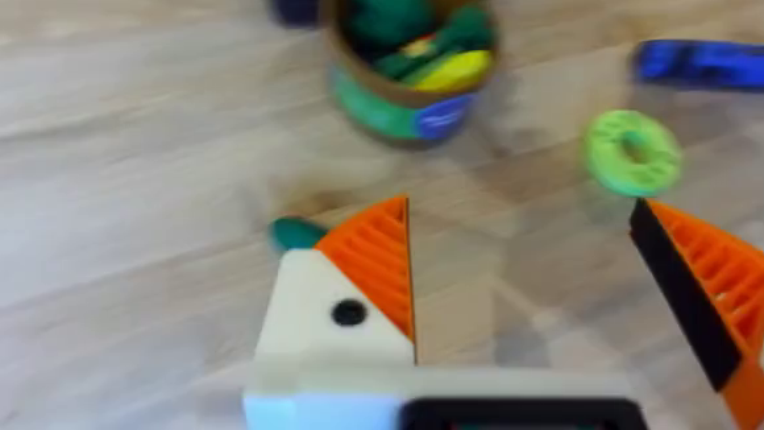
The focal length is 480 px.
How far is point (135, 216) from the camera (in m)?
0.363
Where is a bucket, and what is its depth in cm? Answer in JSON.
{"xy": [403, 67], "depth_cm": 37.7}
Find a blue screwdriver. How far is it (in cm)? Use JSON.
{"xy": [711, 63], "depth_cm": 50.4}
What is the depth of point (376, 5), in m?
0.387
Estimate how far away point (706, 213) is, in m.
0.462
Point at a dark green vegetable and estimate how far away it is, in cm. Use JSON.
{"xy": [297, 231], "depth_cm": 35.2}
